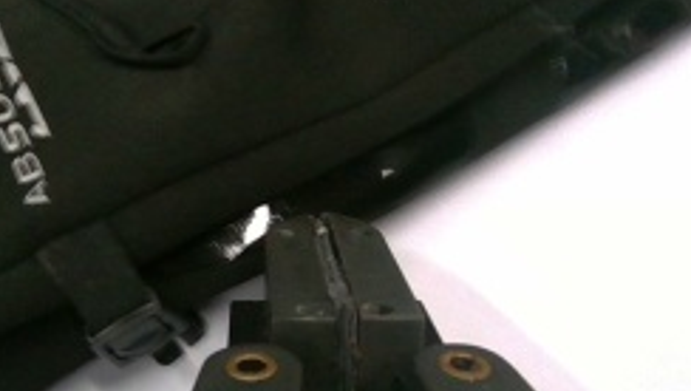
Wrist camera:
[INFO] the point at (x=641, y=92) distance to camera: 16 cm.
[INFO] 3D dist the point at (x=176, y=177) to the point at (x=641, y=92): 11 cm.
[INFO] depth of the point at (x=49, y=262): 9 cm.
